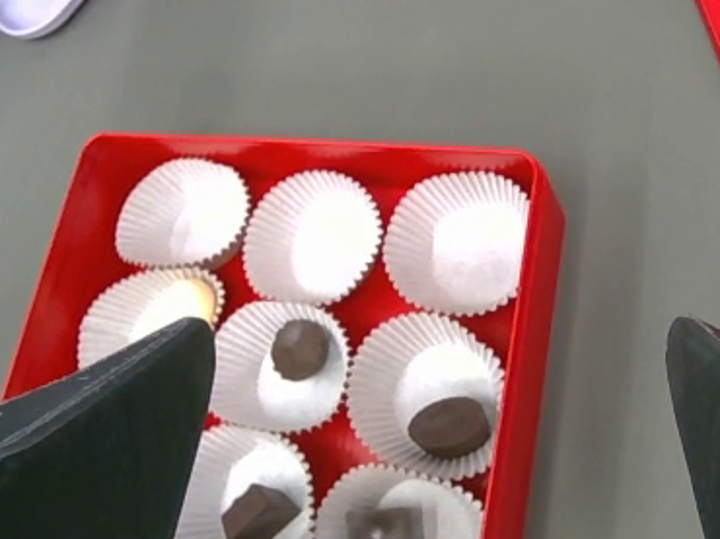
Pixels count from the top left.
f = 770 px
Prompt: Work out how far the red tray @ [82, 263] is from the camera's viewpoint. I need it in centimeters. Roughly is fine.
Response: The depth is 40 cm.

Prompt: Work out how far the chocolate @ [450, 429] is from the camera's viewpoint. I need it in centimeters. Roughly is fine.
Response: It's 34 cm away.

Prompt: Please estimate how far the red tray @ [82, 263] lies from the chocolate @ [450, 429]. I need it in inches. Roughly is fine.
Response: They're about 8 in apart.

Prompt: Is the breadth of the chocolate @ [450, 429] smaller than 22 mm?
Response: No.

